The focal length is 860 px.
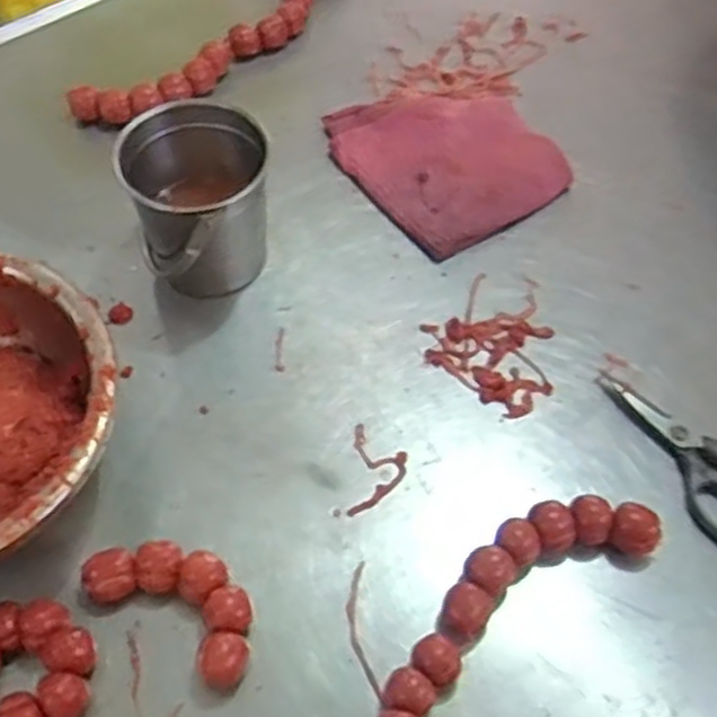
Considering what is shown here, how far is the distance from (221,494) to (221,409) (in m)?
0.076

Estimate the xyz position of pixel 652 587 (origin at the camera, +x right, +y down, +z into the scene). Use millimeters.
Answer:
(221, 173, 657)

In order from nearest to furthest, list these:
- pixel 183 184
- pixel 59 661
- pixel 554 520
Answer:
pixel 59 661 < pixel 554 520 < pixel 183 184

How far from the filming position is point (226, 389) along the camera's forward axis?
28.97 inches

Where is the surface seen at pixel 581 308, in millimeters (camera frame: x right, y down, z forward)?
(200, -45, 790)

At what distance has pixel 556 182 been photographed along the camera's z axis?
843 mm

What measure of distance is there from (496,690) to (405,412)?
23.3 cm

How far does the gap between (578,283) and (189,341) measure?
357mm

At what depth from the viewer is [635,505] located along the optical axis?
25.83 inches

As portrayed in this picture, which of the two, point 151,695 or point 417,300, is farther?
point 417,300

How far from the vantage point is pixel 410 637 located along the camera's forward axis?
2.074 feet

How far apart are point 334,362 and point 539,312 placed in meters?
0.197

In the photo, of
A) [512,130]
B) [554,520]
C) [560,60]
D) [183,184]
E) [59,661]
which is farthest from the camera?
[560,60]

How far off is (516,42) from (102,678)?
0.802 metres

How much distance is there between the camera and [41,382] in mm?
716

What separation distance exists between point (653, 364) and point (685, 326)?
43 mm

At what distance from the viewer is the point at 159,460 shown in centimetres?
69.9

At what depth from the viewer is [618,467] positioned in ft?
2.346

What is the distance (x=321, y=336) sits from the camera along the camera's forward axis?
0.775 meters

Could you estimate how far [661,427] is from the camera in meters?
0.720

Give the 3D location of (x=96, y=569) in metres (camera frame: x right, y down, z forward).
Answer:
(-0.194, 0.157, 0.627)

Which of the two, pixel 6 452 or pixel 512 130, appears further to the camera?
pixel 512 130

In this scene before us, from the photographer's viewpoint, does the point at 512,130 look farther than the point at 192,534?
Yes
